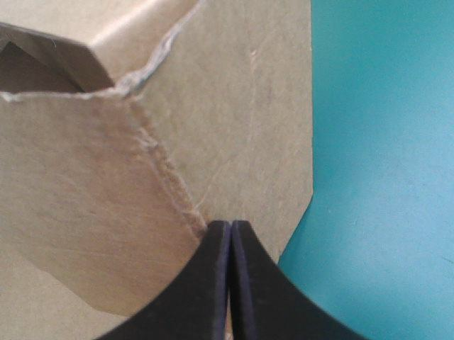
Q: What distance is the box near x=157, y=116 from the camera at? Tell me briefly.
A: About 8.1 centimetres from the camera.
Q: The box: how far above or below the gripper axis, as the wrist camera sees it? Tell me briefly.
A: 5.3 centimetres up in the tool frame.
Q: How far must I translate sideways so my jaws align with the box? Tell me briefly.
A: About 1.7 centimetres to the left, I think.
